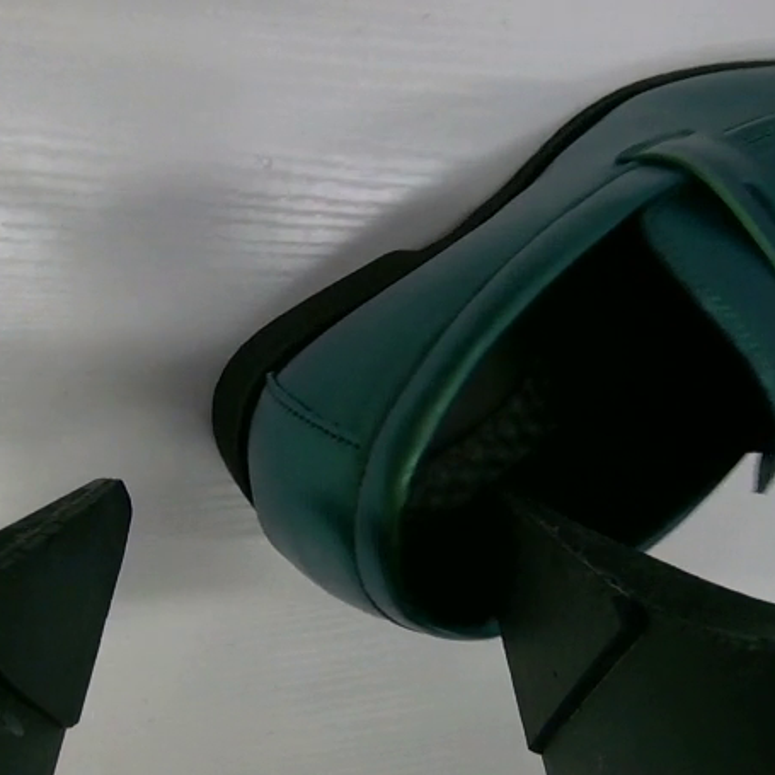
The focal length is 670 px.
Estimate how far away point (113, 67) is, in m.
0.182
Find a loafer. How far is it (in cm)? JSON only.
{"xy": [569, 373], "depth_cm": 20.8}
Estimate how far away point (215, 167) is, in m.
0.197
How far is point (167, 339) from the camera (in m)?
0.205
